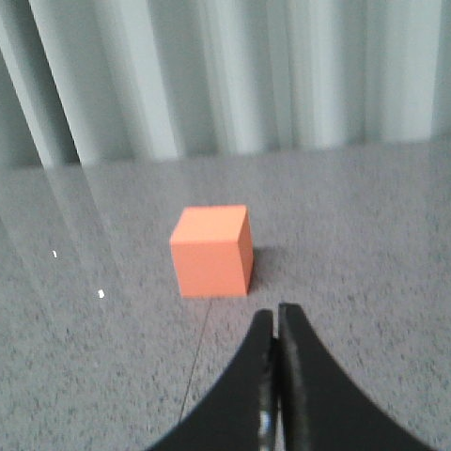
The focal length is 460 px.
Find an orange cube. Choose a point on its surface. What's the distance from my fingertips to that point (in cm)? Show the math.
Where the fingertips would meet: at (282, 341), depth ≈ 11.7 cm
Orange cube: at (211, 241), depth ≈ 39.3 cm
Forward = object depth - fingertip depth = 39.3 - 11.7 = 27.6 cm
Right of the fingertips ≈ -5.3 cm
Down from the fingertips ≈ -0.9 cm
Distance = √(forward² + right² + down²) = √(27.6² + (-5.3)² + (-0.9)²) = 28.1 cm
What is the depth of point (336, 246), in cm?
47.3
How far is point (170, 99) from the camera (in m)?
0.690
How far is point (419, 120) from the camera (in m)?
0.695
